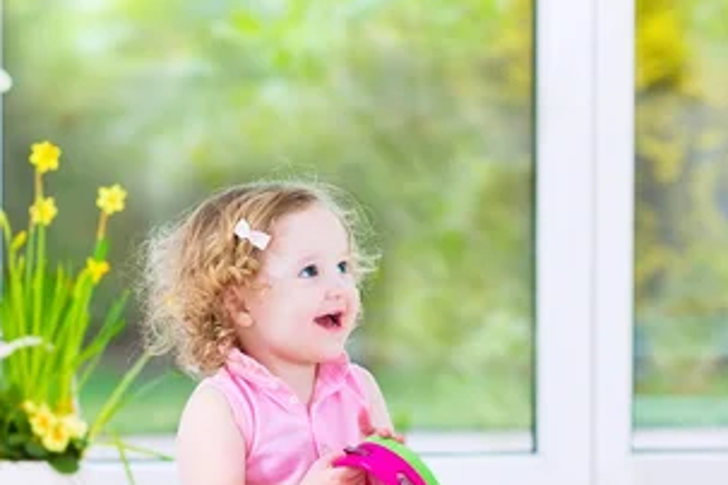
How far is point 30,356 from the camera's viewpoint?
16.3ft

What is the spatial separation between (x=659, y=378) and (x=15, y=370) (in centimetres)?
155

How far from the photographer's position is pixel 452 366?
6.05m

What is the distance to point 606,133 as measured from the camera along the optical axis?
19.5ft

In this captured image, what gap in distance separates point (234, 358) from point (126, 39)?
2.62 meters

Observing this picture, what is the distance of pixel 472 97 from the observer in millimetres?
6022

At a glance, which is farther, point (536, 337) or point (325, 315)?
point (536, 337)

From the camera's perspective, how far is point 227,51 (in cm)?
591

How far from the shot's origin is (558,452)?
19.6ft

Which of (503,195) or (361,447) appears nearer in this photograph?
(361,447)

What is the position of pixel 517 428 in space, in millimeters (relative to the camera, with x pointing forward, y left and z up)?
(6073, -277, -335)

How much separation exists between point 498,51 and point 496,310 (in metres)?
0.47

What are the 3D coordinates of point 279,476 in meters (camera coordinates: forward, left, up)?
(3.25, 0.08, -0.22)

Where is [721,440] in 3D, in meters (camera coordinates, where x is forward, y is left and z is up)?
(6.13, -0.65, -0.36)

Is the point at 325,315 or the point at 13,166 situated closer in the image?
the point at 325,315

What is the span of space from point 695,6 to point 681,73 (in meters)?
0.12

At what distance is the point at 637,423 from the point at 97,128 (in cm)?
112

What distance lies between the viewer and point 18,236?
17.5 ft

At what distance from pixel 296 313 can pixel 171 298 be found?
0.63 ft

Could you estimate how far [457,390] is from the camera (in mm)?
6060

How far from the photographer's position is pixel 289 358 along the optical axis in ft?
10.9
